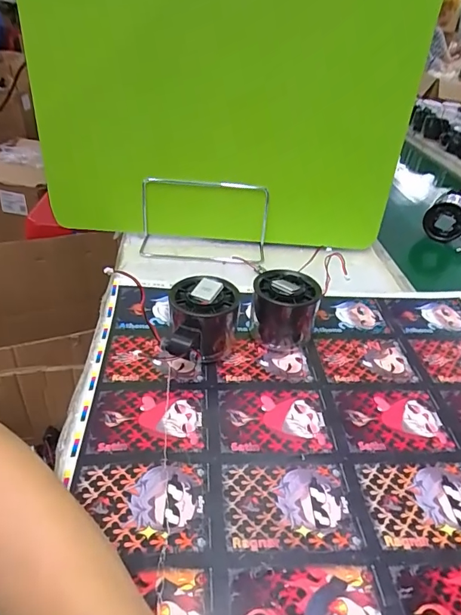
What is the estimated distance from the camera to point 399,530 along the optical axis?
0.27m

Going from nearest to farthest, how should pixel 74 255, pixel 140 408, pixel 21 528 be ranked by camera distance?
1. pixel 21 528
2. pixel 140 408
3. pixel 74 255

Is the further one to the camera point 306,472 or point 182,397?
point 182,397

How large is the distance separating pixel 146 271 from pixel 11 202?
4.891ft

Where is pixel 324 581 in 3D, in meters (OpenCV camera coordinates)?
(0.051, 0.148, 0.237)

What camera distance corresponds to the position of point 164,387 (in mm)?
343

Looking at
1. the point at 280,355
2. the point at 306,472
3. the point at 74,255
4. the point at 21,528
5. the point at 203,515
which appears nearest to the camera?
the point at 21,528

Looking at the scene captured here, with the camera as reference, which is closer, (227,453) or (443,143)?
(227,453)

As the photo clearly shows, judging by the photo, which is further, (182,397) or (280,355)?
(280,355)

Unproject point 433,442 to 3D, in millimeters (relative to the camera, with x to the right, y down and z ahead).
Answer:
(148, 98, 319)

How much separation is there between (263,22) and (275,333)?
0.25m

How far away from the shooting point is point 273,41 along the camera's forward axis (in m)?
0.24

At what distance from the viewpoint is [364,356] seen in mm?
390

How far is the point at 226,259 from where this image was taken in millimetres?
512

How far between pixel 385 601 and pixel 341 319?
251 mm

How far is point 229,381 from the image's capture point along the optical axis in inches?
14.01

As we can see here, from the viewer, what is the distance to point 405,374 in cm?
37.2

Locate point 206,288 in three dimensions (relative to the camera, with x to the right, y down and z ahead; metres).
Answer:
(-0.020, -0.015, 0.359)

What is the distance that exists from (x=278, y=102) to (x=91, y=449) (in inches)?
11.13

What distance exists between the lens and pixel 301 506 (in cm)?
27.3

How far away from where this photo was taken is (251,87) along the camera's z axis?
0.28 metres

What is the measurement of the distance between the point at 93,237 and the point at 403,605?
3.069ft

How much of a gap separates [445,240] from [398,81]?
0.30 m
